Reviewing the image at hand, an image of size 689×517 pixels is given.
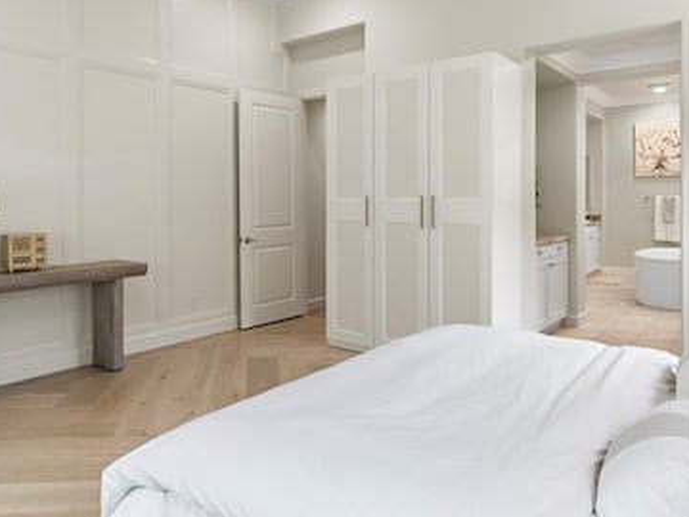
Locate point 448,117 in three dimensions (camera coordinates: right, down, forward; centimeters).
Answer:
(71, -98, 406)

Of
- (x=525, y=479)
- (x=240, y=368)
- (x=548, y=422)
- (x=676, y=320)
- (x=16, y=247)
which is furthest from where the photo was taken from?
(x=676, y=320)

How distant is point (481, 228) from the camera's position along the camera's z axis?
13.1 ft

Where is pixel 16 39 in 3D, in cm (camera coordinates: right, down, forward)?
(-214, -143, 357)

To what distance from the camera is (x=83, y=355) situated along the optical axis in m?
4.17

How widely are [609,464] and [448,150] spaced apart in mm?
2958

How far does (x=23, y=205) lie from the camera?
3718 mm

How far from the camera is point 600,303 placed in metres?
6.95

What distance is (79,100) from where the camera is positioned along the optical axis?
3.97 metres

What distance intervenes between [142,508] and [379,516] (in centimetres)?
66

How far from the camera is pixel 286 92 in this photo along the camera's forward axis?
18.7ft

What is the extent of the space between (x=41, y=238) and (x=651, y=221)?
861 centimetres

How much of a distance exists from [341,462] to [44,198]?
328 cm

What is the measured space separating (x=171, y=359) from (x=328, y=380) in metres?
2.69

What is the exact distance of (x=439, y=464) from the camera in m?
1.41

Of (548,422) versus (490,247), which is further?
(490,247)

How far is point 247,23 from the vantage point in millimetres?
5193

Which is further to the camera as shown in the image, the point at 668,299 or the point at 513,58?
the point at 668,299

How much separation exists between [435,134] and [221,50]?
2.14 m

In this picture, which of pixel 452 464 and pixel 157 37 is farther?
pixel 157 37

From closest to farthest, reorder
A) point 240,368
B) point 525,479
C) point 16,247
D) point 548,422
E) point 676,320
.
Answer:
point 525,479 < point 548,422 < point 16,247 < point 240,368 < point 676,320

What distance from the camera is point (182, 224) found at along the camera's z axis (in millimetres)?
4796

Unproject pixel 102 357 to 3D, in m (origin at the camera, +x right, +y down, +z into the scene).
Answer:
(-1.71, 0.68, 4.10)
